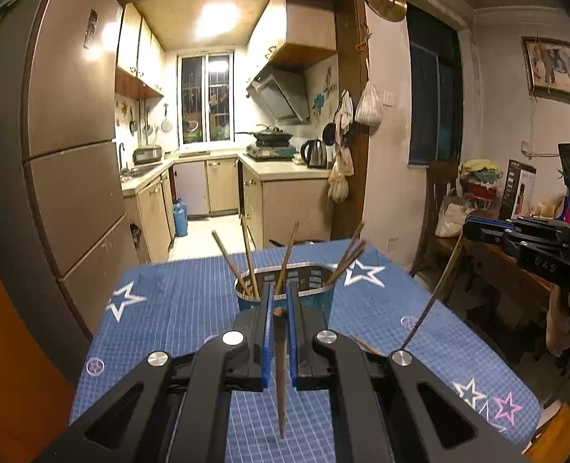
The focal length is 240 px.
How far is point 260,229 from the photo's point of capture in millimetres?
1742

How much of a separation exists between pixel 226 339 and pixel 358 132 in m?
1.45

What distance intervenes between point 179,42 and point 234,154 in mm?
1734

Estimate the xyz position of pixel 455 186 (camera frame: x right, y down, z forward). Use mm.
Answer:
(1390, -363, 1586)

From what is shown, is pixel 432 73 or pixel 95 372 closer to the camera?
pixel 95 372

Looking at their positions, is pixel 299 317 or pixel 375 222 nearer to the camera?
pixel 299 317

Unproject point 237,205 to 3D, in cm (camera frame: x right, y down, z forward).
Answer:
(-60.2, -32.6, 303.1)

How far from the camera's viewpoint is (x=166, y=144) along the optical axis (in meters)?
2.85

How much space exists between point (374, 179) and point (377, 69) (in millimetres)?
697

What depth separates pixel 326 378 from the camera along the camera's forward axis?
0.06 meters

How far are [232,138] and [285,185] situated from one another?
6.872 feet

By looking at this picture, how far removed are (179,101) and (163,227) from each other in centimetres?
196.1

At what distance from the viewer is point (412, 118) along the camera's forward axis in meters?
1.37

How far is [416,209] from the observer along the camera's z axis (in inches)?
63.27

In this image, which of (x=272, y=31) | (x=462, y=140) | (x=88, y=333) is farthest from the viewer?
(x=462, y=140)

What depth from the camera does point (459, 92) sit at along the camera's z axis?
57.73 inches

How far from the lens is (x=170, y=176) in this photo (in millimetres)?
2567

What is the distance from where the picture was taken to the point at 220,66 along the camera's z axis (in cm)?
272.6

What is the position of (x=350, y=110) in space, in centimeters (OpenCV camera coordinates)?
(38.2, -70.3, 125.2)

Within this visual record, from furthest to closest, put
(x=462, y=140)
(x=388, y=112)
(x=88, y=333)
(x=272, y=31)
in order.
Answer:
1. (x=462, y=140)
2. (x=272, y=31)
3. (x=388, y=112)
4. (x=88, y=333)

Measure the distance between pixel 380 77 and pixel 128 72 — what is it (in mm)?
1809

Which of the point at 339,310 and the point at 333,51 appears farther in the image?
the point at 333,51

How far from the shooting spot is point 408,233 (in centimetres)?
167.7
